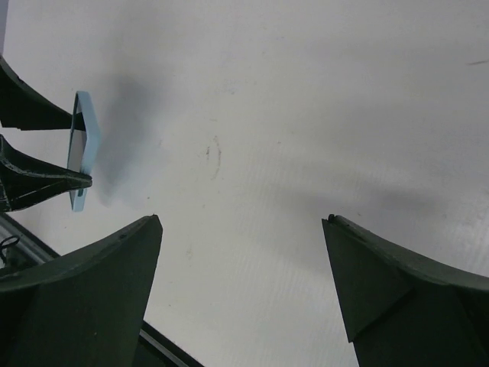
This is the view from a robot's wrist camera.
Give me the side offset to the light blue phone case near (84, 105), measured from the fingertips. (Unit: centimetres) Return JSON. Count right as positive. Answer: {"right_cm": -16.8}
What's the camera's distance to the light blue phone case near (84, 105)? (Unit: centimetres) Return JSON. Answer: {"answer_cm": 31.0}
